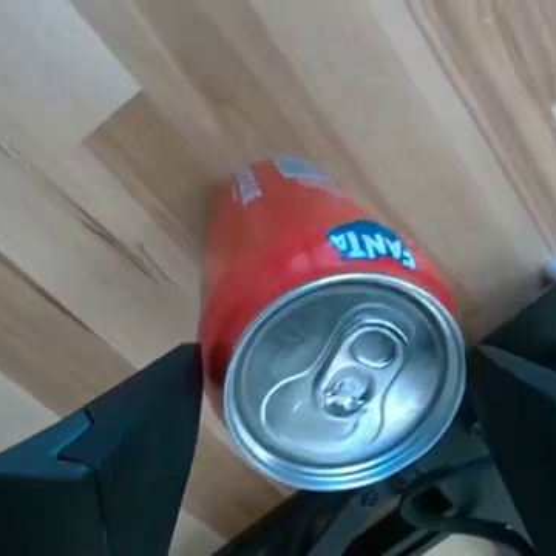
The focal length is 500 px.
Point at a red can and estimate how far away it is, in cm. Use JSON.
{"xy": [331, 339], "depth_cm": 10.4}
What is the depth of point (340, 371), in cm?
10.7
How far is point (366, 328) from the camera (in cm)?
10.4
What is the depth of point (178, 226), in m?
0.211
